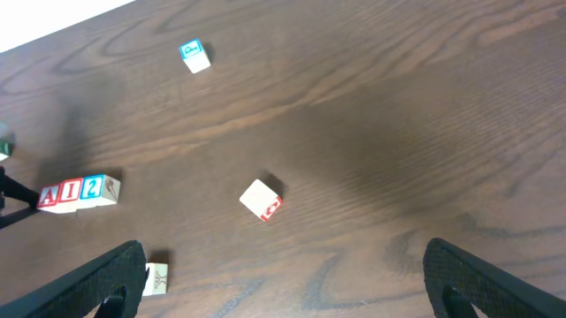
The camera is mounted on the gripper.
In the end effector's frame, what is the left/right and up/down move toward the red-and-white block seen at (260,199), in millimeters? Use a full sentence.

Aligning the claw with the red-and-white block seen at (260,199) in gripper coordinates takes 22 millimeters left and 93 millimeters down.

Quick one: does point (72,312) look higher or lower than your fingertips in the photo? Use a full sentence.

Point (72,312) is lower in the photo.

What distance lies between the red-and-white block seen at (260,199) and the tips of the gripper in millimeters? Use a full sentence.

The straight-line distance between the gripper tips and the red-and-white block seen at (260,199) is 206 millimeters.

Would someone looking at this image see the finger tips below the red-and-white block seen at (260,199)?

Yes.

